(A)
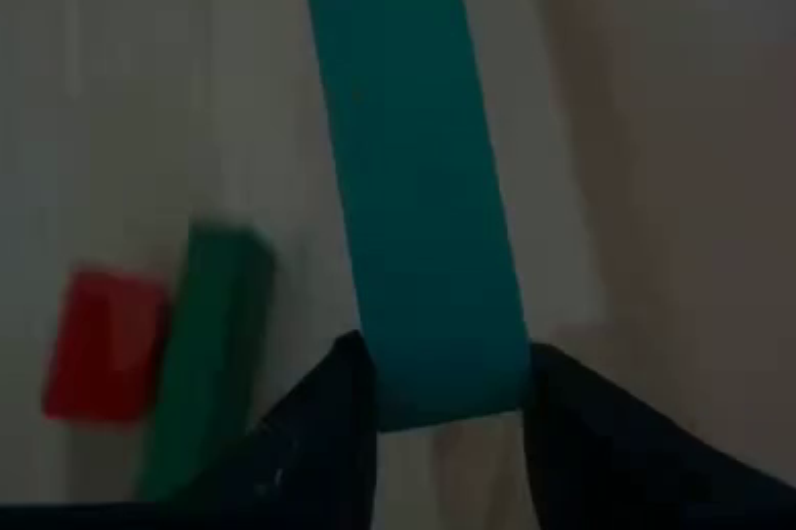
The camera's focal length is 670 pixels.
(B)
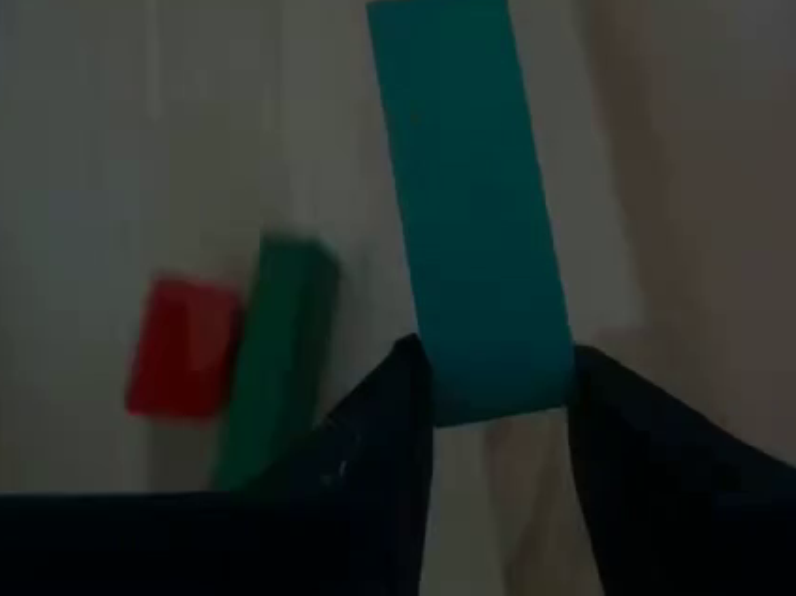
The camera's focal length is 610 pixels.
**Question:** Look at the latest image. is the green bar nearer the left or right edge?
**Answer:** Left

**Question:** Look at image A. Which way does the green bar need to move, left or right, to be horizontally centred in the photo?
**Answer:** Right

